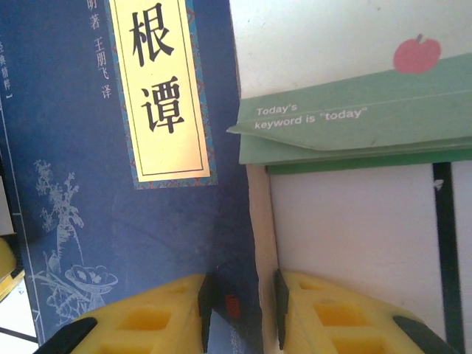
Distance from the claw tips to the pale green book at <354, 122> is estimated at 6.0 centimeters.
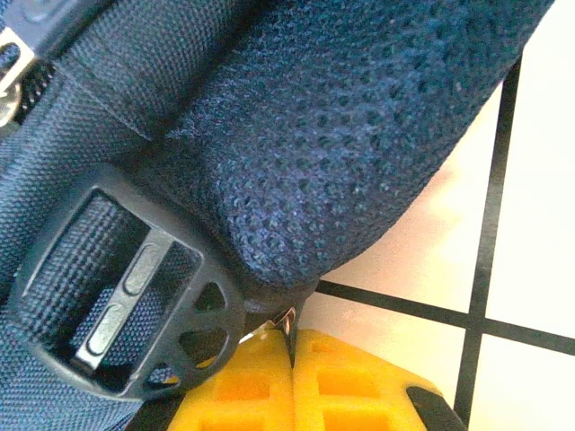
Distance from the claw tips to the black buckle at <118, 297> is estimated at 5.1 centimeters.
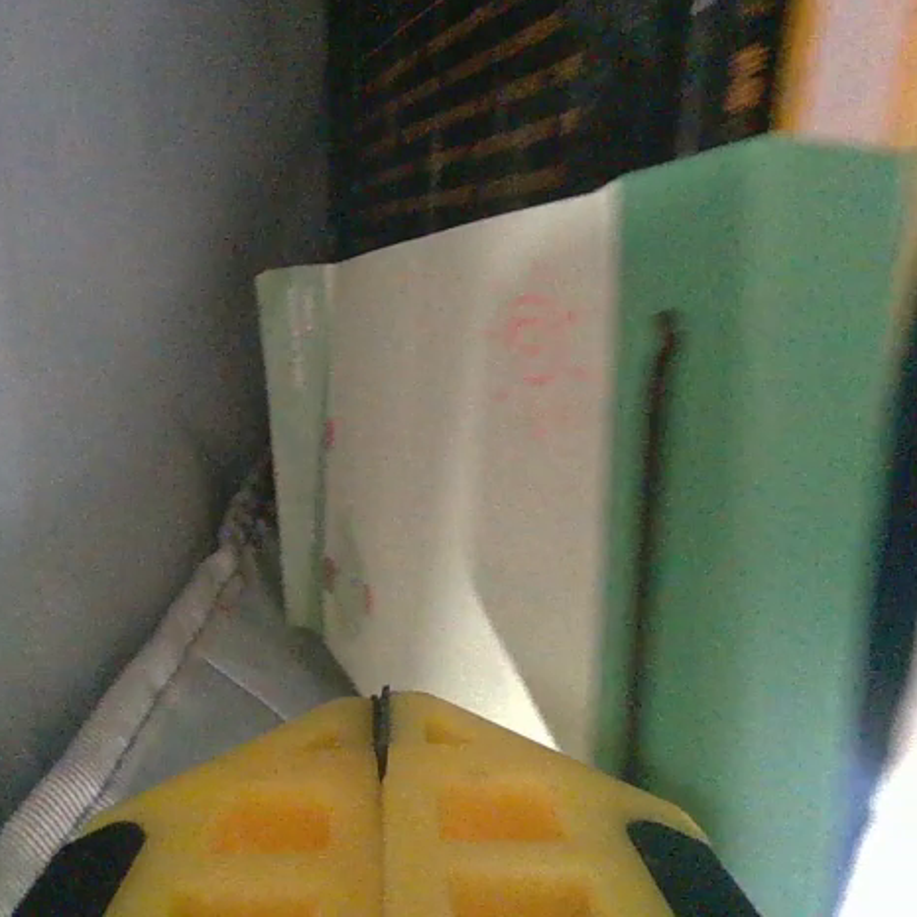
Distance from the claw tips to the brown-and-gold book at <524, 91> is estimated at 10.1 centimeters.
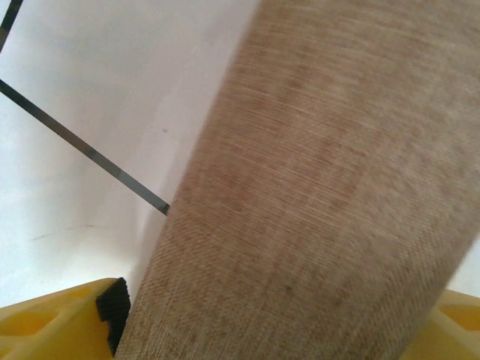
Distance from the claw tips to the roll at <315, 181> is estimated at 5.0 centimeters.
